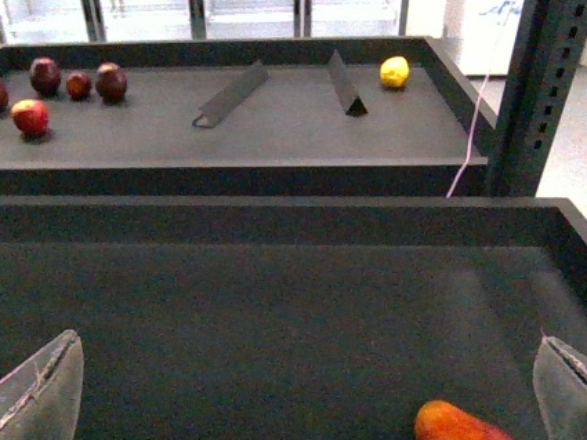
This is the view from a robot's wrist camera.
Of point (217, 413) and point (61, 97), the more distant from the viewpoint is point (61, 97).
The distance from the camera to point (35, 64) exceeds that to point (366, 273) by 22.1 in.
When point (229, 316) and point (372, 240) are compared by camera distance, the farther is point (372, 240).
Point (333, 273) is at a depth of 30.4 in.
